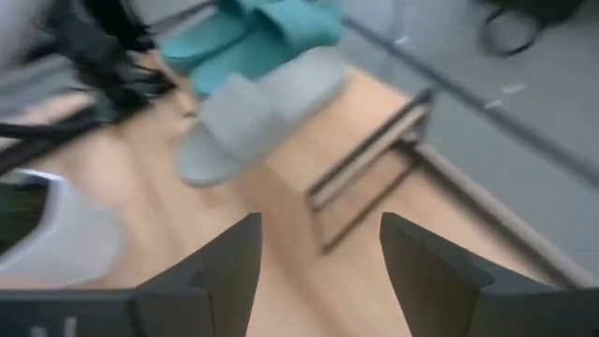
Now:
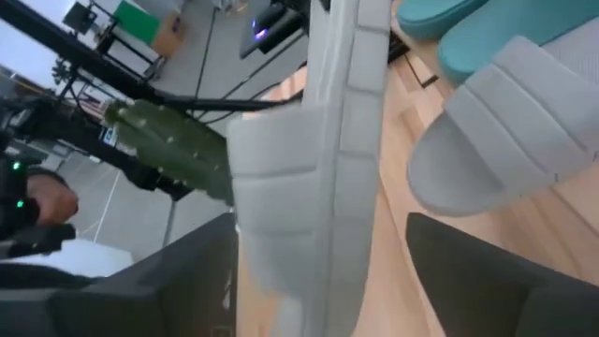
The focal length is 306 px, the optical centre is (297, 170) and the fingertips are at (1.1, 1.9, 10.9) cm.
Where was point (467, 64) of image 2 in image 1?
[211, 89]
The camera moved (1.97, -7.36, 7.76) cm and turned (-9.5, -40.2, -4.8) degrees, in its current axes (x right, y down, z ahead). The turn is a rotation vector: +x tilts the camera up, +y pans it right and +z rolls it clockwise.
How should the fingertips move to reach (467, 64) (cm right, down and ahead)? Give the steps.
Match in image 1: (211, 89)
Lens distortion: small
With the camera's turn undone = (211, 89) rotated by (9.5, 40.2, 4.8) degrees = (450, 24)
Shift in y = 24 − 64 = -40 px
Pixels from centre = 24 − 170 = -146 px
Depth = (focal length × move down − pixels from centre × move ahead) ÷ shift = (306 × (-7.36) − (-146) × 7.76) ÷ (-40) = (-2252.16 − (-1132.96)) ÷ (-40) = -1119.2 ÷ (-40) = 28.0 cm
Right of the camera ≈ 15.8 cm
Down from the camera ≈ -9.8 cm
Offset = (right, down, depth) − fingertips = (15.8, -9.8, 28.0) − (1.1, 1.9, 10.9) = (14.7, -11.7, 17.1) cm
Would the fingertips close on that exact spot? no
